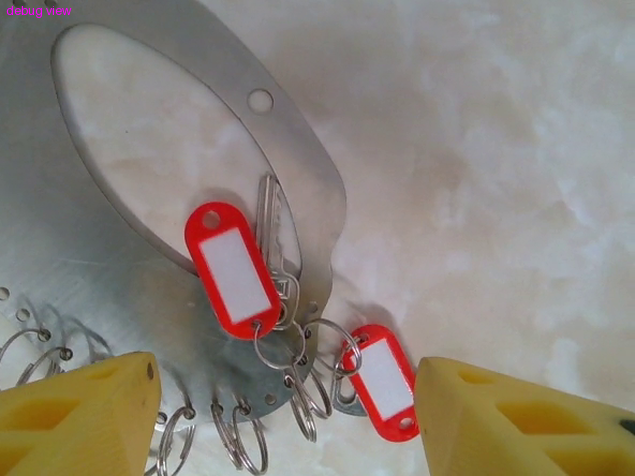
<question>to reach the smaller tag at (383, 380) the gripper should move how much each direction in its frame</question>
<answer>35 millimeters to the right, 47 millimeters down and 44 millimeters forward from the fingertips.</answer>
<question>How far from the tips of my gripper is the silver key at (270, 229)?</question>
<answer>Something like 65 millimeters.</answer>
